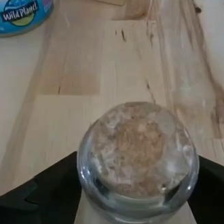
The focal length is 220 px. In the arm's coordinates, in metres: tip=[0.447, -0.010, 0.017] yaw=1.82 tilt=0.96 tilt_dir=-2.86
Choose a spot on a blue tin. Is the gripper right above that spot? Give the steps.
Blue tin: pixel (3, 14)
Going straight down, the gripper lands at: (126, 163)
Error right in the picture ≈ -0.087 m
Error up in the picture ≈ 0.117 m
Picture right, in the arm's axes = (cos(yaw), sin(yaw)) = (cos(1.82), sin(1.82)) = (-0.247, 0.969)
Picture up, in the arm's axes = (-sin(yaw), cos(yaw)) = (-0.969, -0.247)
Move = error right × picture right + error up × picture up = -0.087 × (-0.247, 0.969) + 0.117 × (-0.969, -0.247) = (-0.092, -0.113) m
Goal = tip + move = (0.447, -0.010) + (-0.092, -0.113) = (0.355, -0.123) m
Distance to move = √((-0.092)² + (-0.113)²) = 0.146 m
Lined up (within 0.02 m)? 0.146 ≥ 0.02, so no
